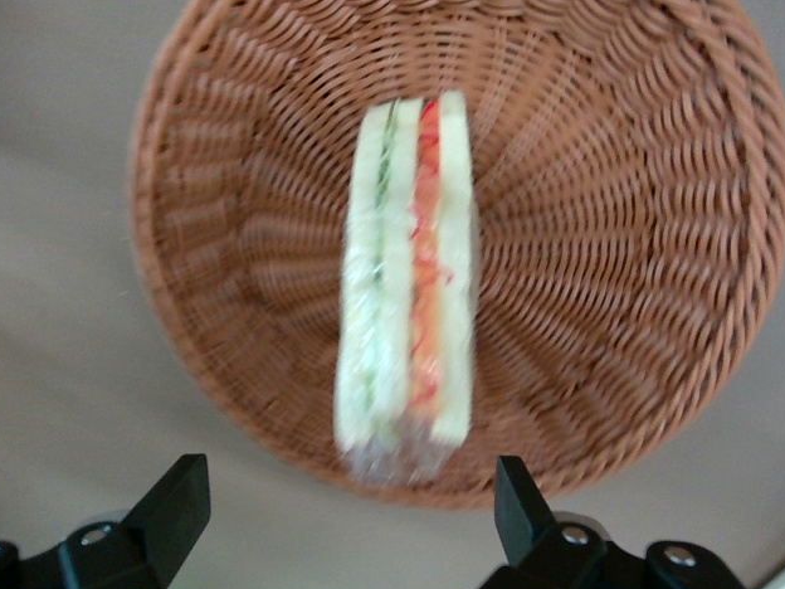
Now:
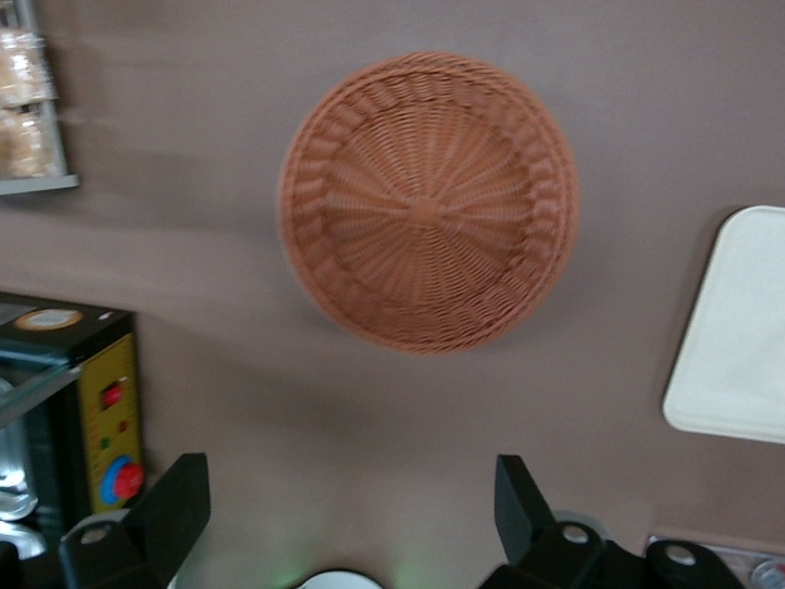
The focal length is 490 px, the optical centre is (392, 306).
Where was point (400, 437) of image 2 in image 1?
[299, 558]
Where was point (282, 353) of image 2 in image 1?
[133, 395]
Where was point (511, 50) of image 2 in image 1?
out of view
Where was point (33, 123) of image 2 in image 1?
out of view
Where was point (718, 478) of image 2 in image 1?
out of view
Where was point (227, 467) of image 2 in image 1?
[27, 523]
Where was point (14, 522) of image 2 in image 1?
out of view
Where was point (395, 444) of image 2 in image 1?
[289, 565]
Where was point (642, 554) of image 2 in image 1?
on the gripper
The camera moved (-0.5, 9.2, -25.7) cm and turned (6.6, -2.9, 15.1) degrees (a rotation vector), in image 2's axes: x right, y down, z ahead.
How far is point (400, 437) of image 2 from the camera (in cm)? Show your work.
Same point in image 1: (299, 558)
Lens distortion: small
With the camera's turn undone = (299, 558) rotated by (-6.6, 2.9, -15.1) degrees = (399, 646)
Shift in y = 646 − 437 = 209 px
Pixels from centre = 646 − 306 = 340 px
Depth = (focal length × move down − pixels from centre × move ahead) ÷ shift = (490 × 9.2 − 340 × (-25.7)) ÷ 209 = (4508 − (-8738)) ÷ 209 = 13246 ÷ 209 = 63.4 cm
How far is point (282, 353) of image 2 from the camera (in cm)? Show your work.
Same point in image 1: (133, 395)
Lens distortion: small
With the camera's turn undone = (133, 395) rotated by (-6.6, 2.9, -15.1) degrees = (195, 514)
Shift in y = 514 − 353 = 161 px
Pixels from centre = 514 − 306 = 208 px
Depth = (focal length × move down − pixels from centre × move ahead) ÷ shift = (490 × 9.2 − 208 × (-25.7)) ÷ 161 = (4508 − (-5345.6)) ÷ 161 = 9853.6 ÷ 161 = 61.2 cm
